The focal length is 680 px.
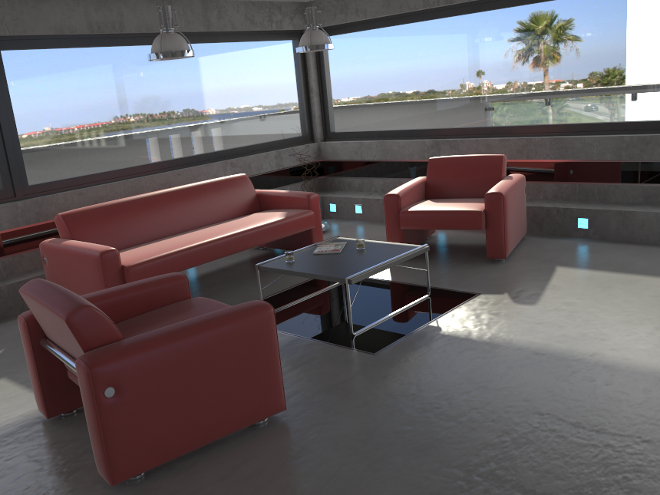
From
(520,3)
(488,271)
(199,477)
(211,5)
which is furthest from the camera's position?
(211,5)

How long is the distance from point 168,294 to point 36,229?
2917mm

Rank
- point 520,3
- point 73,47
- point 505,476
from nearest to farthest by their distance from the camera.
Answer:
1. point 505,476
2. point 73,47
3. point 520,3

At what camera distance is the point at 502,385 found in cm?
389

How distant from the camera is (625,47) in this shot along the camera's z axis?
22.2 ft

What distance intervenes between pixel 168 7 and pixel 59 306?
3241 mm

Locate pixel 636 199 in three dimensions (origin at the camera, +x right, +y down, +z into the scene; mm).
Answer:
(3056, -481, 6862)

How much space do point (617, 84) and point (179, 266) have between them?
4668mm

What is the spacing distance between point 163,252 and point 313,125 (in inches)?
168

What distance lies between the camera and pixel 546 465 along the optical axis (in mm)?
3082

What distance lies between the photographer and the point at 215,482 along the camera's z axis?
10.4 feet

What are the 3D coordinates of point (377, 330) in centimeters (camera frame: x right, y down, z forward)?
(34, 60, 493)

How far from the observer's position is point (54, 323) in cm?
339

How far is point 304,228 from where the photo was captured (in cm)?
689

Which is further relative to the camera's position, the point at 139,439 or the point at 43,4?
the point at 43,4

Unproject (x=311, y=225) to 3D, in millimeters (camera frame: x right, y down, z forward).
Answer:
(-193, -227, 6963)

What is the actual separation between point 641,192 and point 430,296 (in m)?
2.75

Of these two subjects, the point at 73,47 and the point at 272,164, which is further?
the point at 272,164

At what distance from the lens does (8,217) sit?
6.31 metres

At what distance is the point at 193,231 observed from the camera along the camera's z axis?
6551 millimetres

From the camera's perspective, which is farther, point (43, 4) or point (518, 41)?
point (518, 41)

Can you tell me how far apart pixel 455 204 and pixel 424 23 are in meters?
2.77

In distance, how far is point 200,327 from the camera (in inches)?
132
